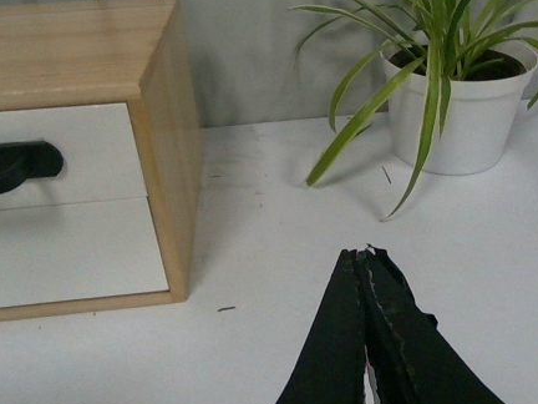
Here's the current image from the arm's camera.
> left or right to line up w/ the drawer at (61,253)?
Left
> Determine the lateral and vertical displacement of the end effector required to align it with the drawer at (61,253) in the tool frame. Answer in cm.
19.7 cm to the left, then 20.2 cm down
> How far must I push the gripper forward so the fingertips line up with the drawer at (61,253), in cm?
22.4 cm
